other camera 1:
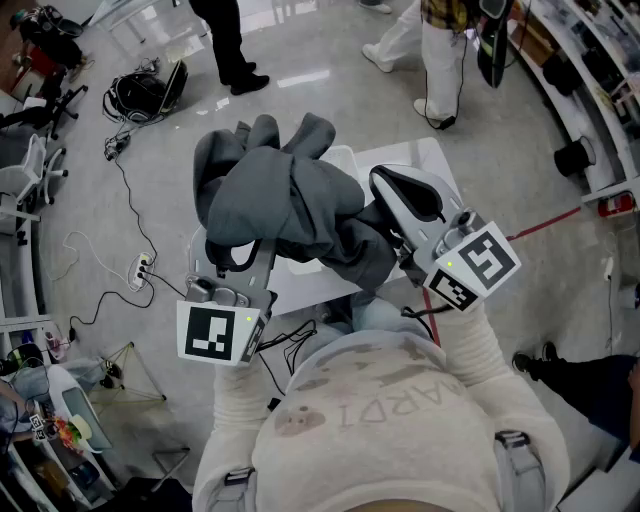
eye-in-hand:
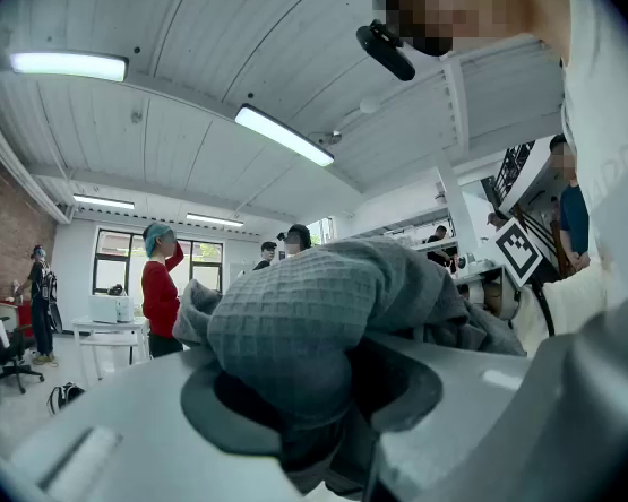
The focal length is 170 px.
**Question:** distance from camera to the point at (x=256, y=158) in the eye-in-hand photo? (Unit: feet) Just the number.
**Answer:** 7.0

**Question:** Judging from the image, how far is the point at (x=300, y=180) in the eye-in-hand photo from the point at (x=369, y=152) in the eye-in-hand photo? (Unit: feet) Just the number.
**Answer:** 4.0

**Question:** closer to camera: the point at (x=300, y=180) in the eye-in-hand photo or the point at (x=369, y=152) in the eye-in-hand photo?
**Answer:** point at (x=369, y=152) in the eye-in-hand photo

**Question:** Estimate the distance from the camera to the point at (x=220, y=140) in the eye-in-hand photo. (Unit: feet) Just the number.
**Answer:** 5.5

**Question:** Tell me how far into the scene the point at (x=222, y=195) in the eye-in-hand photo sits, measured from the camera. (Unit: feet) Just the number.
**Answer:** 9.5

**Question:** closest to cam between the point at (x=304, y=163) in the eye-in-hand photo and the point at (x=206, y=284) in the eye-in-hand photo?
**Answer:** point at (x=304, y=163) in the eye-in-hand photo

